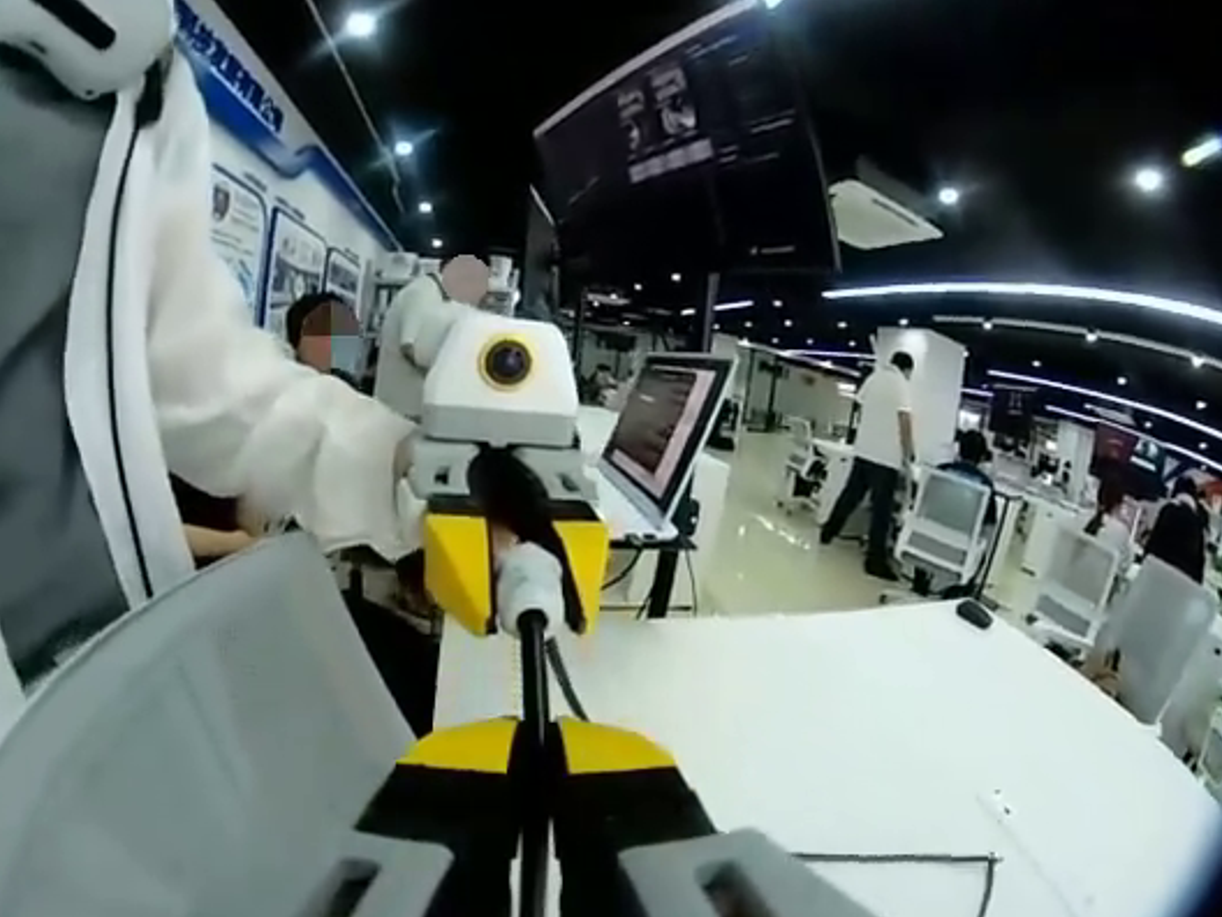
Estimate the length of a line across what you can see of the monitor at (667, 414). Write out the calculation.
Physical size ≈ 22.7 cm
Opposite edges: (635, 492), (693, 356)
Size in the image = √((693 - 635)² + (492 - 356)²) = 148 px
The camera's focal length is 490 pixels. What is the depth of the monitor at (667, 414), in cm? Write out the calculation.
Distance from the camera = focal length × physical size / size in the image = 490 × 22.7 / 148 = 75.2 cm
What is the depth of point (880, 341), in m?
4.79
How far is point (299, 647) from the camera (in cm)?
29.2
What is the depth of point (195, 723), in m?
0.18
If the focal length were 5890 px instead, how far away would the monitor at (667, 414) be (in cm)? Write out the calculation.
Distance from the camera = focal length × physical size / size in the image = 5890 × 22.7 / 148 = 903.4 cm
